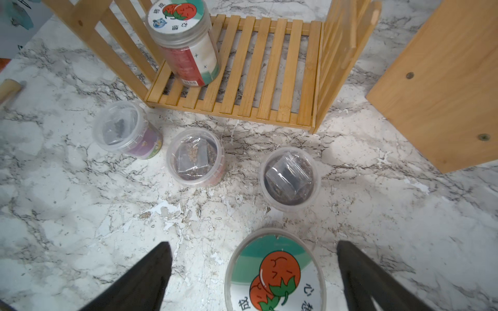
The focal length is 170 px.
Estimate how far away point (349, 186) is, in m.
0.25
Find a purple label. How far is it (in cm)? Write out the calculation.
Location: (147, 142)
Opposite edges: (136, 156), (156, 130)
Size in the image = sqrt((156 - 136)**2 + (156 - 130)**2) = 33 px
Actual size ~ 4.6 cm
Distance from the camera = focal length * actual size / size in the image = 170 * 4.6 / 33 = 23.7 cm
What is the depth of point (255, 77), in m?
0.30
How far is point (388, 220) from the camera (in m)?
0.23
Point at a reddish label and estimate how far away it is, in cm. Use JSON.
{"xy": [185, 66], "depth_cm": 25.7}
